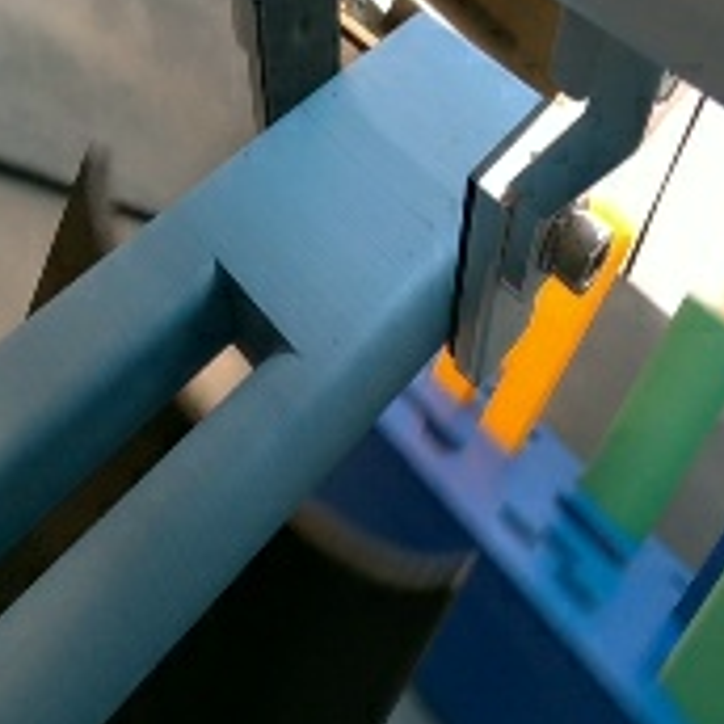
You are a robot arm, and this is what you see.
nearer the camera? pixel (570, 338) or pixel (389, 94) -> pixel (389, 94)
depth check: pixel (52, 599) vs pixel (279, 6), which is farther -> pixel (279, 6)
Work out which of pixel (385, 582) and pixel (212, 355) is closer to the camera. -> pixel (385, 582)
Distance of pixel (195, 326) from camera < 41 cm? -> yes
